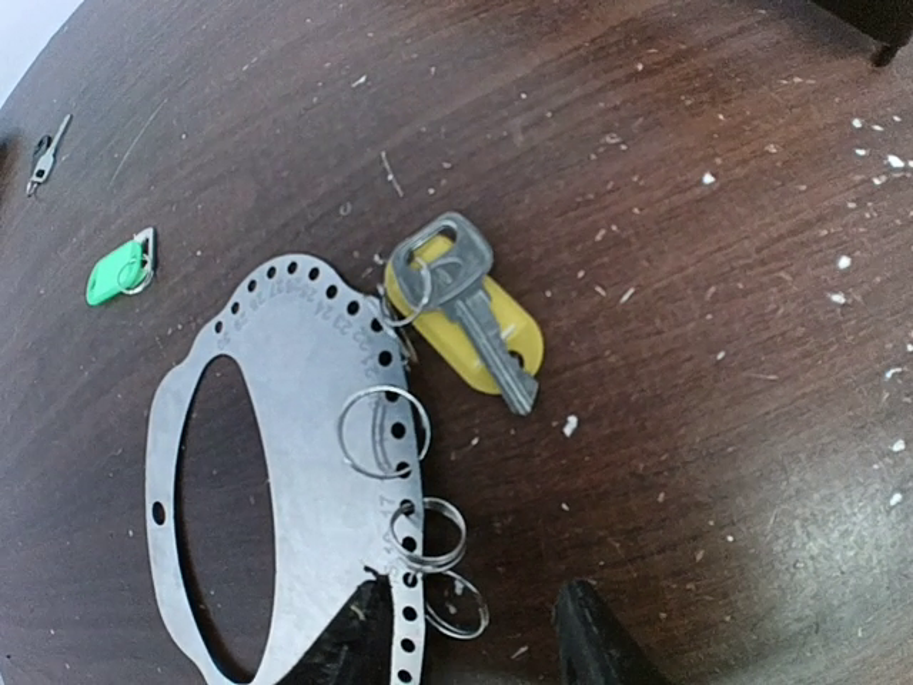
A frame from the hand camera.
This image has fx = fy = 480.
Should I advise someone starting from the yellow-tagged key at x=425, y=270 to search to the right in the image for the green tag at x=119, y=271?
no
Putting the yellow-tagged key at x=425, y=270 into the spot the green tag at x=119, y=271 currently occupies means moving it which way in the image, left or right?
left
